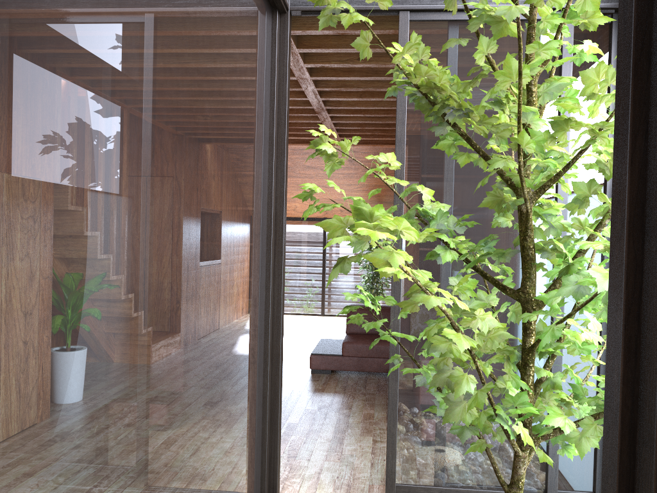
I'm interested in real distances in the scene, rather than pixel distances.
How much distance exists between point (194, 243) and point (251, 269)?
70 centimetres

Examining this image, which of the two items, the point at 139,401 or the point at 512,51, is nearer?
the point at 139,401

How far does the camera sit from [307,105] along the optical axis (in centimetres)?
461

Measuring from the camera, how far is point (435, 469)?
2616mm

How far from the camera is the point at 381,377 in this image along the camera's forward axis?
509 centimetres

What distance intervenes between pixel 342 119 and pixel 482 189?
279 centimetres

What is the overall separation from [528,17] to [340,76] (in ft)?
7.39

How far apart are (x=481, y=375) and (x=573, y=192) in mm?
1493

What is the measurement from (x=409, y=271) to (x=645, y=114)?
0.71m

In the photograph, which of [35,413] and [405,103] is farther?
[405,103]

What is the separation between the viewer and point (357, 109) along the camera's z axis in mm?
4844

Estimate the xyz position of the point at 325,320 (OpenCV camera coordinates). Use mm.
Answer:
(-184, 1061, 8597)

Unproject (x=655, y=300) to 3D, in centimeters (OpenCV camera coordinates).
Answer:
(29, 5, 52)

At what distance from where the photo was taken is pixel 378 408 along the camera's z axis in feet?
13.6

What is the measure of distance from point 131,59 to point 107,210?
34 centimetres

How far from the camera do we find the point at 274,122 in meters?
2.58

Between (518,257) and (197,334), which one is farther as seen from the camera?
(518,257)

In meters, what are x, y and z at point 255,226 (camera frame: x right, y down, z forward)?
(-0.34, -0.10, 2.38)

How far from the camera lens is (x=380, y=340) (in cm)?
519

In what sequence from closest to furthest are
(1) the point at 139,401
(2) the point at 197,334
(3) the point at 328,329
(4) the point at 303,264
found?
(1) the point at 139,401 → (2) the point at 197,334 → (3) the point at 328,329 → (4) the point at 303,264

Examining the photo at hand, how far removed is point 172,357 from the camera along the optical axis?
1.49 m

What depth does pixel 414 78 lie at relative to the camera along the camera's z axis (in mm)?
1638

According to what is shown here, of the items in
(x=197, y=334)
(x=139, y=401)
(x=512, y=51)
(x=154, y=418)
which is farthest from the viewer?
(x=512, y=51)
